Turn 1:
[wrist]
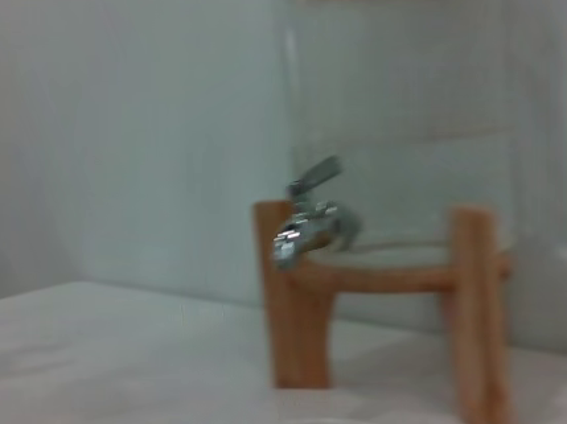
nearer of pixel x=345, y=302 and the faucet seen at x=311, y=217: The faucet seen at x=311, y=217
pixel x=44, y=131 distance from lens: 108.2 centimetres
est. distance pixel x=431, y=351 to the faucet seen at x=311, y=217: 22.8 centimetres
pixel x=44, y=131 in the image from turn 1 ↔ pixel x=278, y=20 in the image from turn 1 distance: 63.6 centimetres
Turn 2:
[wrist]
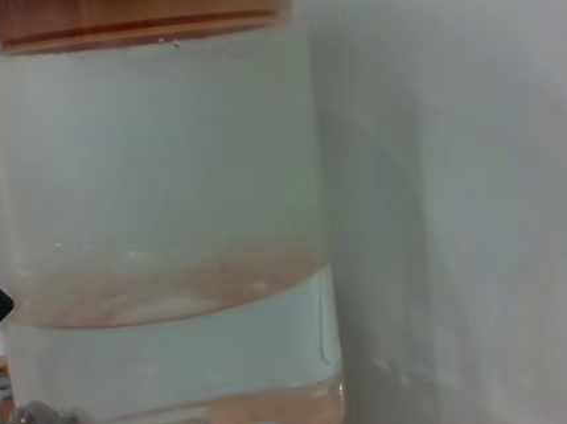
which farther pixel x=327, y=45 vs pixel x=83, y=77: Pixel x=327, y=45
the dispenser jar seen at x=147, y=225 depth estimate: 30.4 centimetres
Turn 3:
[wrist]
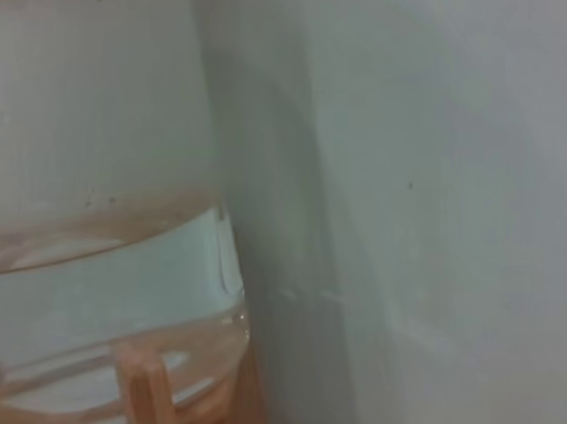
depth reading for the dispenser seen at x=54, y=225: 31.1 centimetres
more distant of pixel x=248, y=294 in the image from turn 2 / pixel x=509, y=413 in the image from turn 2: Pixel x=509, y=413 in the image from turn 2
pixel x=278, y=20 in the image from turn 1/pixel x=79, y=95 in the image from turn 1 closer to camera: Pixel x=278, y=20 in the image from turn 1
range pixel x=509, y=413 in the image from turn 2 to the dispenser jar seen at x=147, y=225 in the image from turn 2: 22.1 centimetres
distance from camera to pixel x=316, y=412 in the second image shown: 34.7 centimetres
